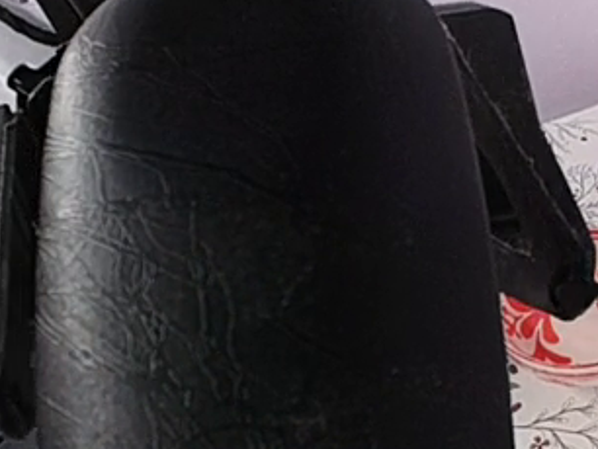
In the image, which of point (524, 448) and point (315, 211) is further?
point (524, 448)

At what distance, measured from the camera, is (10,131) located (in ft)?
0.435

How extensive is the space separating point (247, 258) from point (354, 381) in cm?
1.8

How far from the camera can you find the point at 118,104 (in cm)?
8.2

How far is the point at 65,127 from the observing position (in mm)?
85

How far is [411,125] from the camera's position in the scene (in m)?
0.083

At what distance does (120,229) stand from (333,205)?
0.025m

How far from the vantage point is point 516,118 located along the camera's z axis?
127 millimetres

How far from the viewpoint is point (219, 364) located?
0.070m

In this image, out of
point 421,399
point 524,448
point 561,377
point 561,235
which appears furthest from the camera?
point 524,448

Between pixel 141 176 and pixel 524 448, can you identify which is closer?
pixel 141 176

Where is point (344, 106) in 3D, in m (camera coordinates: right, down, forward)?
(0.006, -0.015, 0.081)

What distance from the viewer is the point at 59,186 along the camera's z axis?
0.270ft

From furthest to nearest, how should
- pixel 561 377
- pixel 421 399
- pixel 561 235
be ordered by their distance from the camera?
1. pixel 561 377
2. pixel 561 235
3. pixel 421 399

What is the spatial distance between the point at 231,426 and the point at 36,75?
252 millimetres

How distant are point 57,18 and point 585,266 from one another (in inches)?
8.52

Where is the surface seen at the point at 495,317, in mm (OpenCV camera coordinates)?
(24, 11, 79)

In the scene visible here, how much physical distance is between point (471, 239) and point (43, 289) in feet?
0.178

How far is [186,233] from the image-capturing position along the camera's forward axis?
7.5cm

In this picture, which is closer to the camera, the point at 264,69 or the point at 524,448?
the point at 264,69

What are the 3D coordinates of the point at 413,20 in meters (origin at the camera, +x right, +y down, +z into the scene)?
(0.016, -0.029, 0.092)

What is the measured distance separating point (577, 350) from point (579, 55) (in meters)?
0.398

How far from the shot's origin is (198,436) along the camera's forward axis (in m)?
0.068
